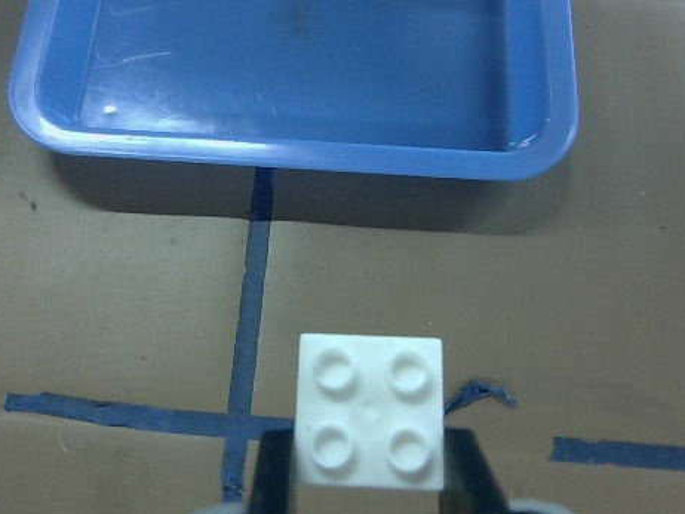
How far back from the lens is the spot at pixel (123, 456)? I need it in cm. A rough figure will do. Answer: About 29 centimeters.
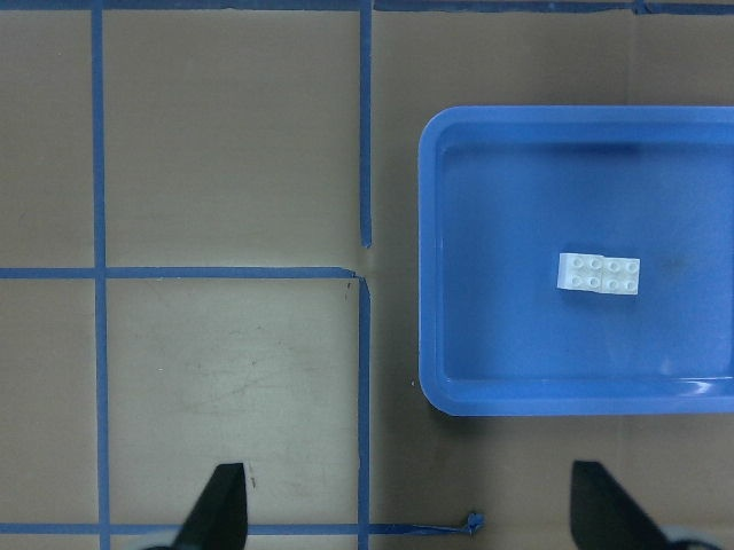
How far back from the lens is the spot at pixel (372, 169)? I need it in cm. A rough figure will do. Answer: About 48 centimeters.
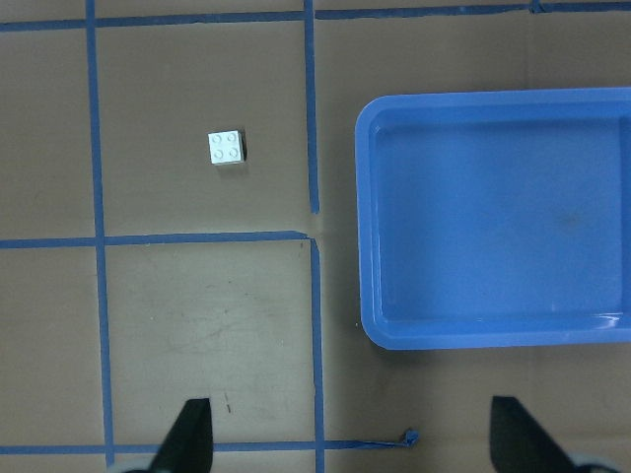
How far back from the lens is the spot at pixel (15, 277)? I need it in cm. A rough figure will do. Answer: About 51 centimeters.
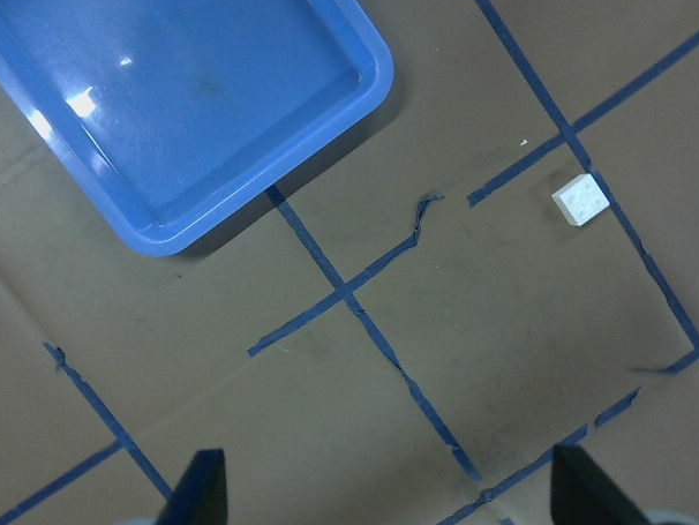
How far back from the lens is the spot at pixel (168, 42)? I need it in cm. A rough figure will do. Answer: About 45 centimeters.
